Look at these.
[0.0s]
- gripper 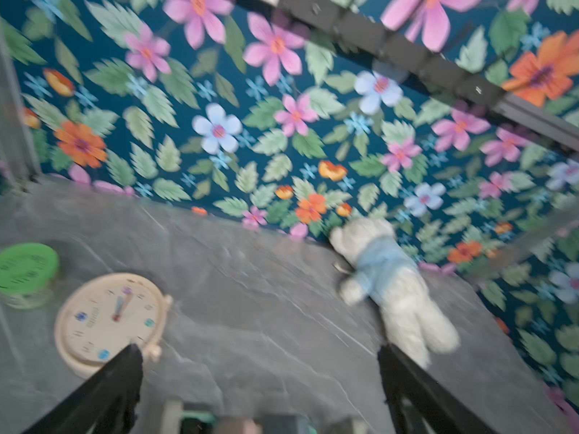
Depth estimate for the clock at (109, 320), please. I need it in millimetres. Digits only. 295
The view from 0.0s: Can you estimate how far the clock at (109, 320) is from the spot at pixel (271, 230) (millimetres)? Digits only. 360
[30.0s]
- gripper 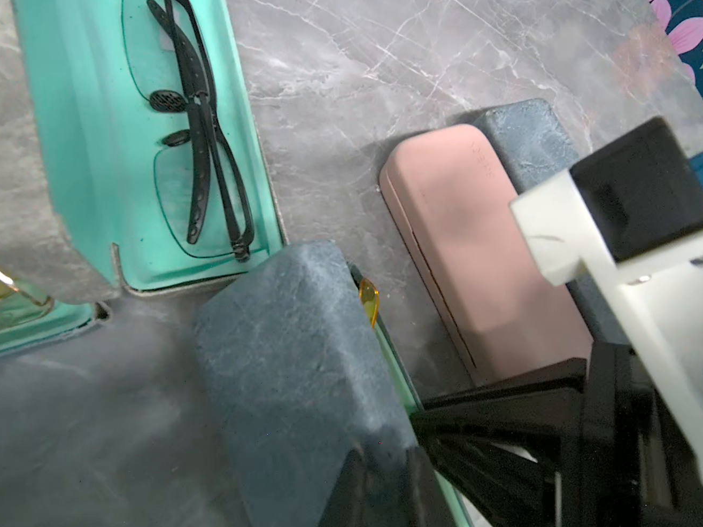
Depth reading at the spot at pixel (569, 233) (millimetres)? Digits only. 97
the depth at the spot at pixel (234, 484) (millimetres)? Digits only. 153
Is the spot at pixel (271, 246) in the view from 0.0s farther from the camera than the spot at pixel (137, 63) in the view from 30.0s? yes
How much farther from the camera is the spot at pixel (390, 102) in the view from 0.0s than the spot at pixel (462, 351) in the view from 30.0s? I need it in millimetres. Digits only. 263
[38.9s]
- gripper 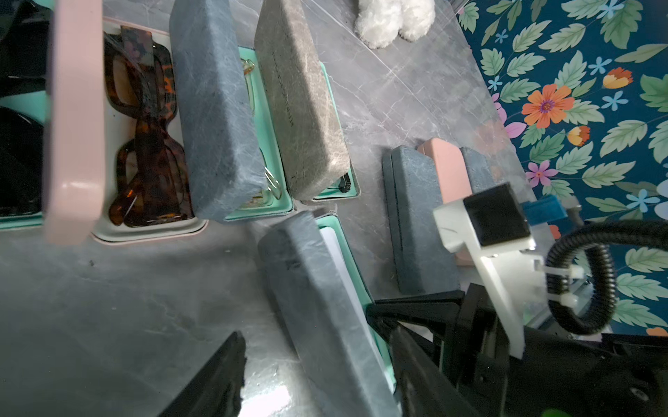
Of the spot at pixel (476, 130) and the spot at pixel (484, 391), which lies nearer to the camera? spot at pixel (484, 391)
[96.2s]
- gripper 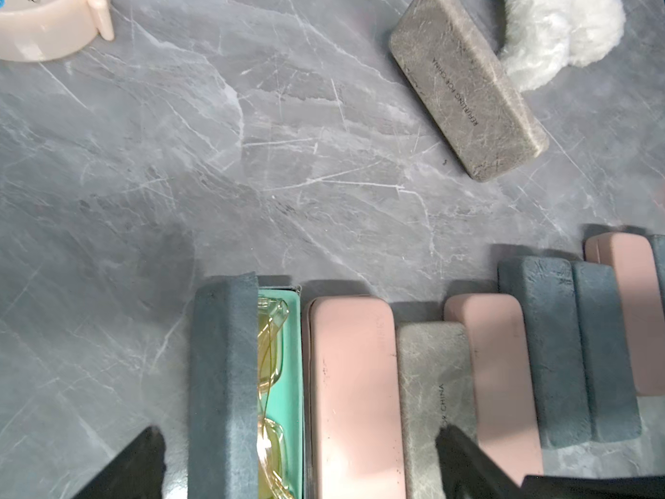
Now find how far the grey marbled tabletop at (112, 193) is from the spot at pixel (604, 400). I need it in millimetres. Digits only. 460
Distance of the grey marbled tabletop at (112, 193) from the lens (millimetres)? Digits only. 222
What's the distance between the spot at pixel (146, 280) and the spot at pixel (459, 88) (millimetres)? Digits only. 292
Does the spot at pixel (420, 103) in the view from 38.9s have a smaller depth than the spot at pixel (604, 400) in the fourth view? no
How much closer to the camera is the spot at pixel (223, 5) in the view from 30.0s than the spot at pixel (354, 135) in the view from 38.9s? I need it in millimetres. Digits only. 94
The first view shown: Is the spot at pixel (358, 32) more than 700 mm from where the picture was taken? no
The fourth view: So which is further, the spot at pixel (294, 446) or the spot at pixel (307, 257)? spot at pixel (307, 257)
